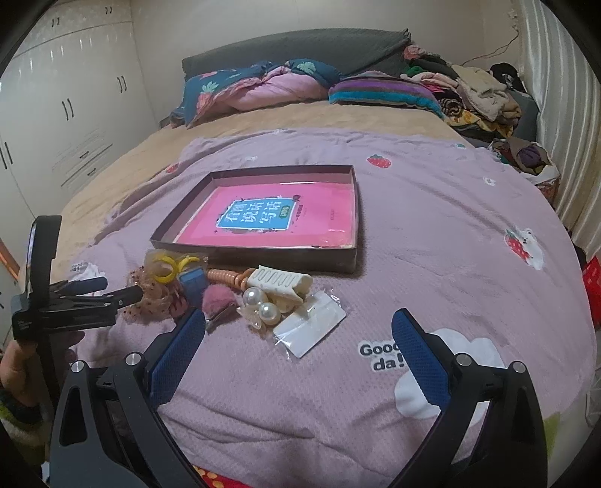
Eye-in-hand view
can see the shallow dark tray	Y
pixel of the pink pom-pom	(218, 300)
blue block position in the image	(194, 285)
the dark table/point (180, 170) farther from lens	not in view
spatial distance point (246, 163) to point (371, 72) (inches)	53.1
